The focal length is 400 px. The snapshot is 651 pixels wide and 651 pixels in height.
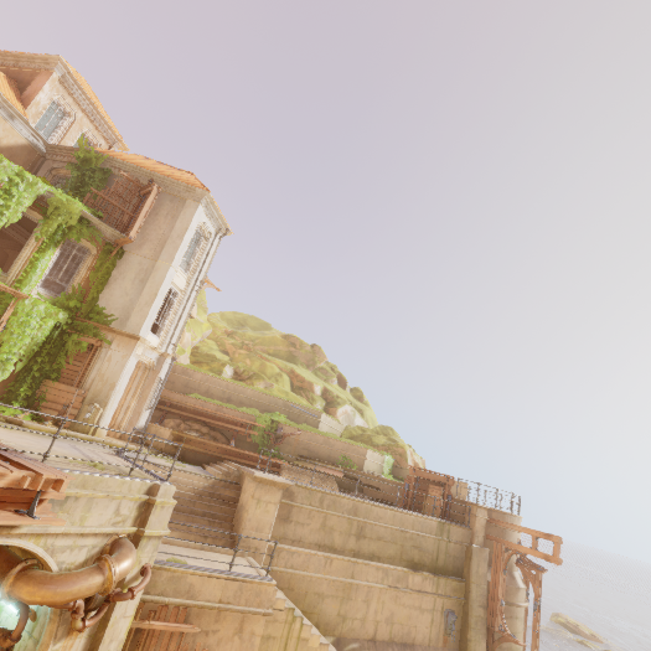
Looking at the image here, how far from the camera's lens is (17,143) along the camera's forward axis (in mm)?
19549

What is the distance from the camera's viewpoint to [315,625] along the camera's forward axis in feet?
48.9

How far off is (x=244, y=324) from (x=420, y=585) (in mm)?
30037

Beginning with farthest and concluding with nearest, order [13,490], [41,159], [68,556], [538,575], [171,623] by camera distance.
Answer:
[41,159], [538,575], [171,623], [68,556], [13,490]

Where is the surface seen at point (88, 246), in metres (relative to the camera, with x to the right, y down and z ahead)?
(-11.22, -3.80, 18.78)

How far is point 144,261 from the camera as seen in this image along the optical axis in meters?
19.7

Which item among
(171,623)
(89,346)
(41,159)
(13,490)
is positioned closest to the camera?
(13,490)

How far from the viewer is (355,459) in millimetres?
24062

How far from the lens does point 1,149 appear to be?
744 inches

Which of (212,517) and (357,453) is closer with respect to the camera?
(212,517)

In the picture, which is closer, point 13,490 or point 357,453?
point 13,490

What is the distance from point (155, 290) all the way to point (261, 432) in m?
9.78

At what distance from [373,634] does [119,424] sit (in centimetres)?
1422

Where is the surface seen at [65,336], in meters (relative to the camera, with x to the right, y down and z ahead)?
(-11.48, 0.46, 17.70)

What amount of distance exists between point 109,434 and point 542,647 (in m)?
40.1

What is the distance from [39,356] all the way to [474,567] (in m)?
21.2

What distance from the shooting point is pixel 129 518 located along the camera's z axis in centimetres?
969

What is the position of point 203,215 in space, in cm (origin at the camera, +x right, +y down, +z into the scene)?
(-675, -617, 2186)

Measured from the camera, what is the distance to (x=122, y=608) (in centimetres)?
950

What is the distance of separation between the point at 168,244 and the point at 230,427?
34.1 feet

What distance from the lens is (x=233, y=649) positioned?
1112 centimetres

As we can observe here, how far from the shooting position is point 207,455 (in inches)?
779

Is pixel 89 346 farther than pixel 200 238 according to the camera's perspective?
No
